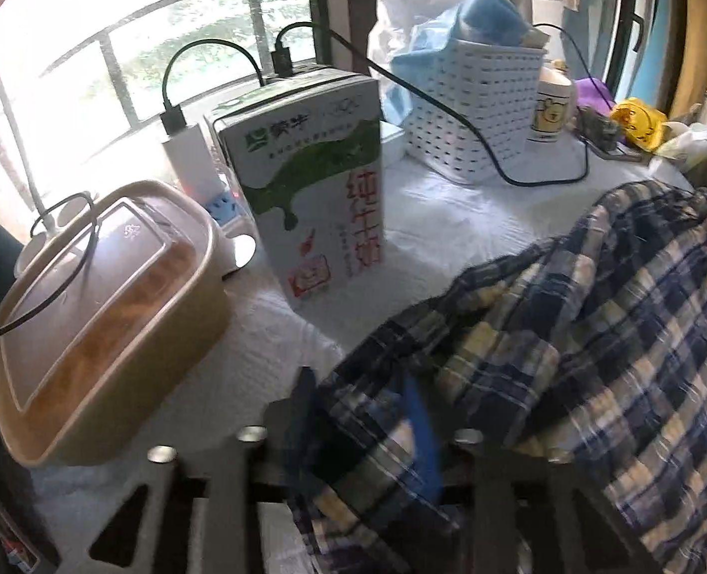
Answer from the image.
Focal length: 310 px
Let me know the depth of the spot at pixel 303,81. 11.1 cm
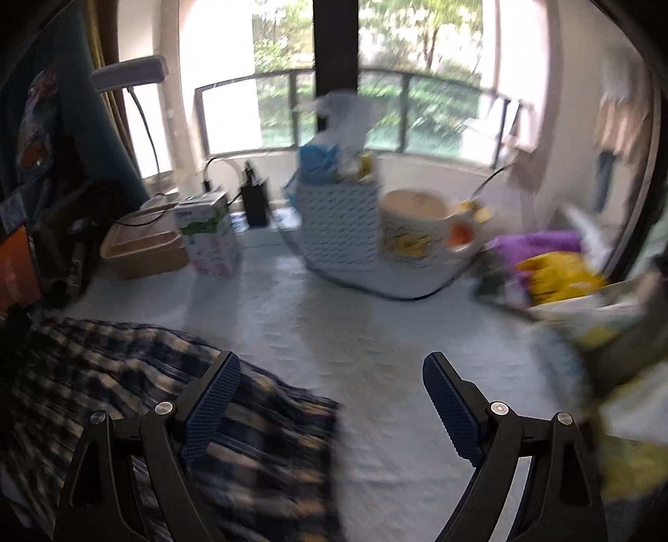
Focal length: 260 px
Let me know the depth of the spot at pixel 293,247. 36.9 cm
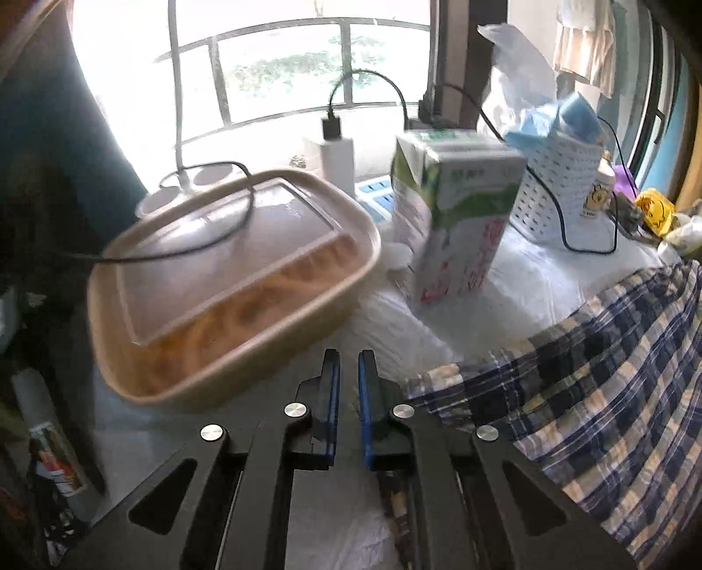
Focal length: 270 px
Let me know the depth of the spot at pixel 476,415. 11.5 cm
